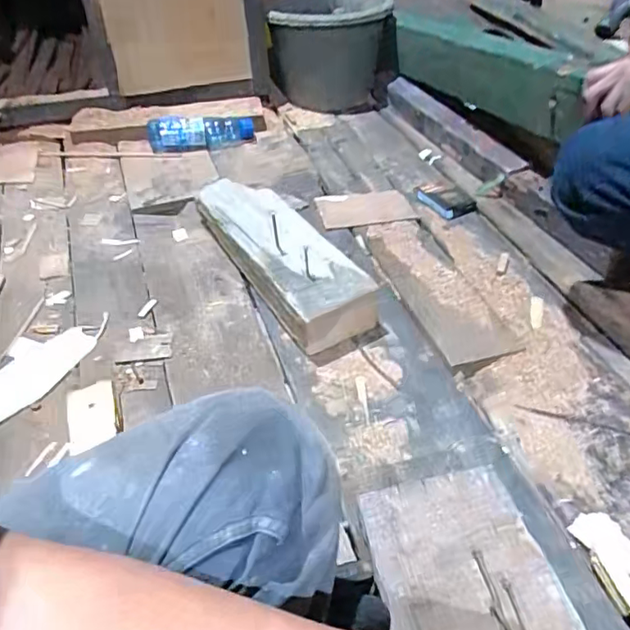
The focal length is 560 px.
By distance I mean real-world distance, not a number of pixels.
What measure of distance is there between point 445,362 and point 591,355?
0.183m

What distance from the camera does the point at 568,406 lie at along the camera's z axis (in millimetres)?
658

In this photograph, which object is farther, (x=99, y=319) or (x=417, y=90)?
(x=417, y=90)

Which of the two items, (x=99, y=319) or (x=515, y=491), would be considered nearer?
(x=515, y=491)

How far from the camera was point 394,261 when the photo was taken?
0.864 metres

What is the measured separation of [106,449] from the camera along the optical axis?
367 mm

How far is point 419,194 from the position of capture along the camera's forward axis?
3.264 feet

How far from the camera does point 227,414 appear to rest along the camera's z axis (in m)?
0.355

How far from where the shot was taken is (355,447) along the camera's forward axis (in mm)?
622

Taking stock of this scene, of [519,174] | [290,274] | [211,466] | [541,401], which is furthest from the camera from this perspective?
[519,174]

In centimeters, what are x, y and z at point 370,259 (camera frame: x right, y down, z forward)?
(9.1, -9.1, 93.1)

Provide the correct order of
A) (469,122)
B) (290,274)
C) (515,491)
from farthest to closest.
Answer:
(469,122), (290,274), (515,491)

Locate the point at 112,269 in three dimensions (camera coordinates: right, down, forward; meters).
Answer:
(-0.334, -0.075, 0.925)

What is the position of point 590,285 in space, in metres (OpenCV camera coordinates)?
(0.391, -0.042, 0.811)

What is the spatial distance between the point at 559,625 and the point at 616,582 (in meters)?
0.138

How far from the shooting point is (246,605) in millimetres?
292

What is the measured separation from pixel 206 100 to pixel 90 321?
0.744 meters

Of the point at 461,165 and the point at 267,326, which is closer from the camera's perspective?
the point at 267,326

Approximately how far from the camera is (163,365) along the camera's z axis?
740 mm

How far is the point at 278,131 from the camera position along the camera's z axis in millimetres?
1303

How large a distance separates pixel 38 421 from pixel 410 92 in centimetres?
90.6

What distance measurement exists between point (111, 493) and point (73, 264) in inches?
28.09

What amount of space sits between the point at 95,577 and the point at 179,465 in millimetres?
83
